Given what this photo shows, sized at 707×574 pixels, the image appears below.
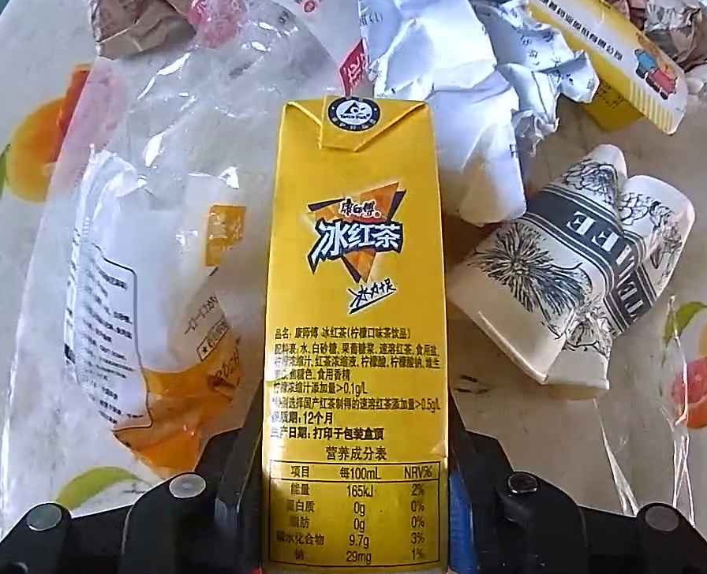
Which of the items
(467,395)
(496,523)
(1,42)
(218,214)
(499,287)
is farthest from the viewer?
(1,42)

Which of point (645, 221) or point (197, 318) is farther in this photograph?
point (645, 221)

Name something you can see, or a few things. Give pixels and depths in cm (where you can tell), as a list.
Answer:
- clear plastic bottle (273, 7)
- yellow iced-tea carton (356, 299): 9.5 cm

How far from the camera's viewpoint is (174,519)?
0.071 m

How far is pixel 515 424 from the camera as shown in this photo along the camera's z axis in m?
0.152

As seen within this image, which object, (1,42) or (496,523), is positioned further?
(1,42)

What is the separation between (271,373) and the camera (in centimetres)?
9.1

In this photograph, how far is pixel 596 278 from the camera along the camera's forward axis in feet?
0.400

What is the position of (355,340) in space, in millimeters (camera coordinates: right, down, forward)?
(0, 10, 92)

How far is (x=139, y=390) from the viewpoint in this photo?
0.109 meters

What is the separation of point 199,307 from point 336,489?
48 millimetres

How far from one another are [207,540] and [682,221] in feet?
0.522

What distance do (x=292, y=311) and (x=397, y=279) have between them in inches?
0.85

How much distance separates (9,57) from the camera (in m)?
0.177

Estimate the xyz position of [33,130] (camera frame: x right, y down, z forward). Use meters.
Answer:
(-0.137, -0.065, 0.166)

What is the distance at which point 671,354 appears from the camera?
6.57 inches

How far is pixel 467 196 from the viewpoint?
4.98 inches

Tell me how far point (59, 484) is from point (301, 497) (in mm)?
100
